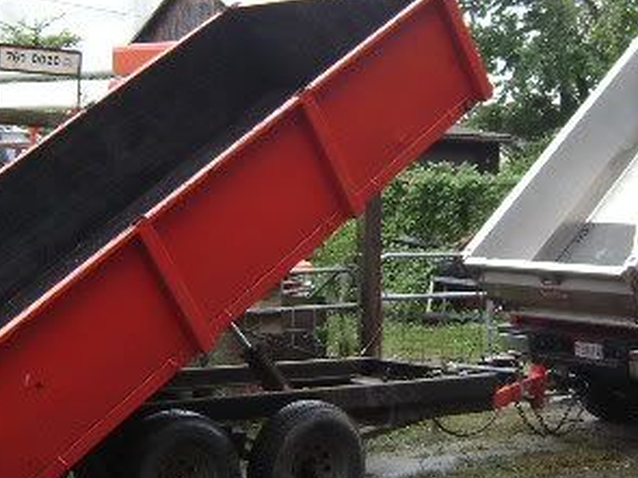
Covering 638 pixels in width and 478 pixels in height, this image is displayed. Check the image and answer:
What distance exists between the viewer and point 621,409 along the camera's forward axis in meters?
10.9

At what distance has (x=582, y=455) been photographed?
9644 mm

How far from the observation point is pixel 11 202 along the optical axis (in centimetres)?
837

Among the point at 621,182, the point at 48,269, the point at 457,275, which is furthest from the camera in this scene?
the point at 457,275

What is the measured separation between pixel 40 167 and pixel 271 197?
1988 mm

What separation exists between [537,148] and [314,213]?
2494 centimetres

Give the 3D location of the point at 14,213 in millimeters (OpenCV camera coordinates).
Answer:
(-1860, -156, 8393)

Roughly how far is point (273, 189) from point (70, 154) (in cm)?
200

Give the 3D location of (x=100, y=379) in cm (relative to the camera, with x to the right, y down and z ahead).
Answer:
(-105, 68, 653)

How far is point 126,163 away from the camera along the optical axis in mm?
8964

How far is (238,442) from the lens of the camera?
747 cm

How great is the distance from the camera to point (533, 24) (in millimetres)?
37045

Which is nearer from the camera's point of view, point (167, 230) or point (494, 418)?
point (167, 230)

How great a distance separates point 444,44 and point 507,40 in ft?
96.8

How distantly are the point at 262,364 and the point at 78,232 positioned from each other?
154cm

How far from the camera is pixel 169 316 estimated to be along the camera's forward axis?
22.3 feet

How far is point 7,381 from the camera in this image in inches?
244

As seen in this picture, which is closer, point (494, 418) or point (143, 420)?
point (143, 420)

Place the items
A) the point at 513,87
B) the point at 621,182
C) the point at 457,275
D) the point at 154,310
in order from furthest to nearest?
the point at 513,87 → the point at 457,275 → the point at 621,182 → the point at 154,310

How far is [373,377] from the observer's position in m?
9.32

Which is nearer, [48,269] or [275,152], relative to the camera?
[275,152]

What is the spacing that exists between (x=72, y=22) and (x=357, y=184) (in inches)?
1656

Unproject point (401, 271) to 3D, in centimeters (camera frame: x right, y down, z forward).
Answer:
(110, 44, 1785)
